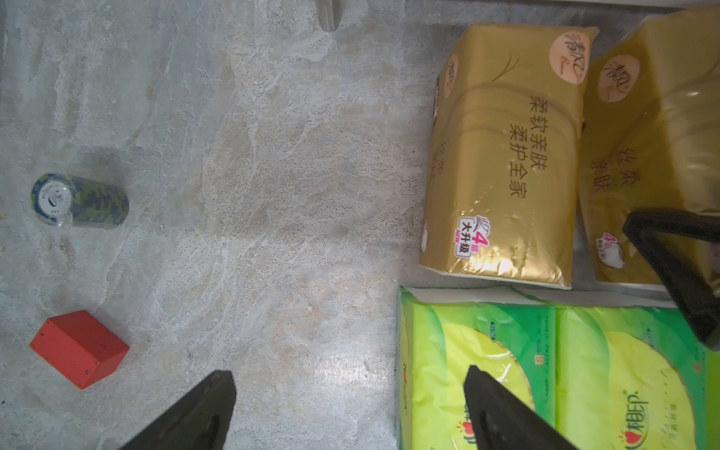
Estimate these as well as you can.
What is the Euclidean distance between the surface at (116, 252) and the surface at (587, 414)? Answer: 386 mm
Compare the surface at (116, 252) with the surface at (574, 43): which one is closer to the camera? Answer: the surface at (574, 43)
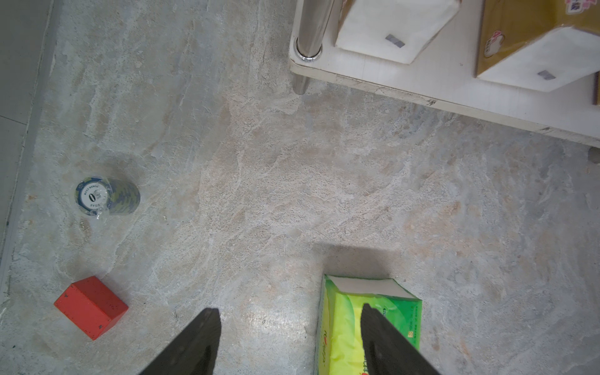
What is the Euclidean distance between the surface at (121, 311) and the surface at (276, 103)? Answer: 300 mm
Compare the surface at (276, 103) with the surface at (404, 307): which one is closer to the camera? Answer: the surface at (404, 307)
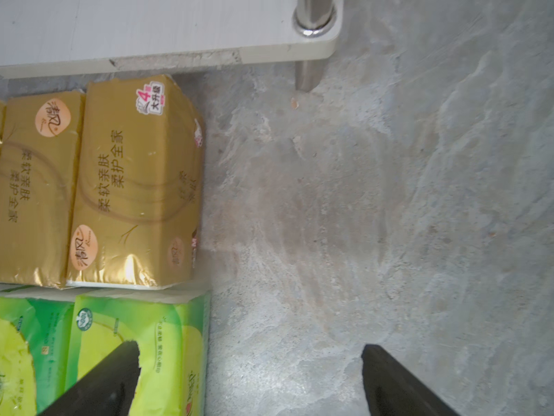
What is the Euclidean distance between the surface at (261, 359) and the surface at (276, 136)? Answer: 201 mm
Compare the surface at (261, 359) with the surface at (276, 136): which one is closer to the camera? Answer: the surface at (261, 359)
